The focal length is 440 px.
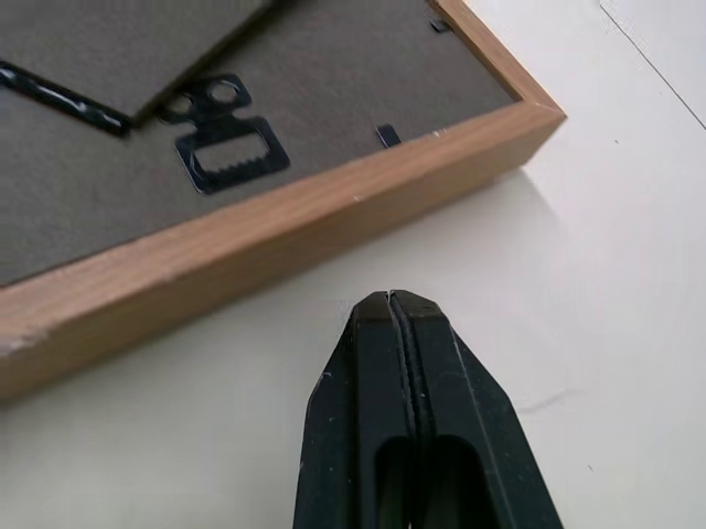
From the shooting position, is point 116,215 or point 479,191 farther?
point 479,191

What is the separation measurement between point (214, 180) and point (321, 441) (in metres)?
0.06

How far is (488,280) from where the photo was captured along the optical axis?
120 mm

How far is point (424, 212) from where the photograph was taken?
12.6 centimetres

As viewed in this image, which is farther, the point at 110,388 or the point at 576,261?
the point at 576,261

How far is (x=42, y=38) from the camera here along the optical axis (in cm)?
10.1

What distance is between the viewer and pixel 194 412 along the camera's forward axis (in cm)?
9.2

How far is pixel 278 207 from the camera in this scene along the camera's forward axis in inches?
3.71

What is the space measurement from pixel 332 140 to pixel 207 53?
1.54 inches

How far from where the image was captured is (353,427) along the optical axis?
60mm

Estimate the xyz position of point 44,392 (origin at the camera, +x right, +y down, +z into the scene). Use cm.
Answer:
(-6.3, 2.7, 9.0)

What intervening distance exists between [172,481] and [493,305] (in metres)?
0.09

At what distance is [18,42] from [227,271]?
0.07 m

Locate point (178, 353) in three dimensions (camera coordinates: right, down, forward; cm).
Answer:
(-3.8, 2.0, 9.7)

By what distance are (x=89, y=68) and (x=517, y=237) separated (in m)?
0.12

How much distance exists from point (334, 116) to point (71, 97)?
6.1 centimetres

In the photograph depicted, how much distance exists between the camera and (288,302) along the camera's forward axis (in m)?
0.11

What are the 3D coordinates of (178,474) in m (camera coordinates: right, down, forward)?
(-0.034, 0.042, 0.086)

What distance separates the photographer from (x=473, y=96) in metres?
0.12

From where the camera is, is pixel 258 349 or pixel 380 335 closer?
pixel 380 335

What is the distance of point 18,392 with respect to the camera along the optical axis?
0.281ft
